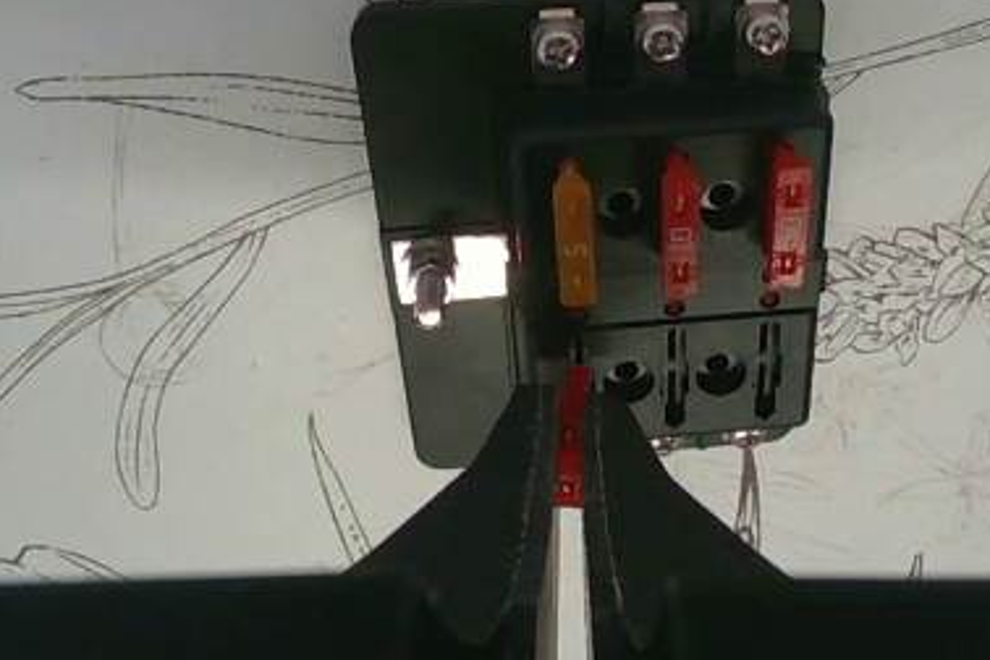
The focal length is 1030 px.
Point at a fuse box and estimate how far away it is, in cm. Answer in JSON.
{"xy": [598, 163], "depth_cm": 14.7}
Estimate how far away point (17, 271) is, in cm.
16.9
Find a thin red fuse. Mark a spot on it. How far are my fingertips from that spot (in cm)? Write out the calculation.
Where the fingertips would meet: at (542, 410), depth ~ 15.0 cm
Thin red fuse: at (789, 171), depth ~ 14.4 cm
Forward = object depth - fingertip depth = 14.4 - 15.0 = -0.6 cm
Right of the fingertips ~ 3.5 cm
Down from the fingertips ~ -3.4 cm
Straight-line distance = sqrt(forward**2 + right**2 + down**2) = sqrt((-0.6)**2 + 3.5**2 + (-3.4)**2) = 4.9 cm
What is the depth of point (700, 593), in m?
0.03
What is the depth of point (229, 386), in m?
0.18
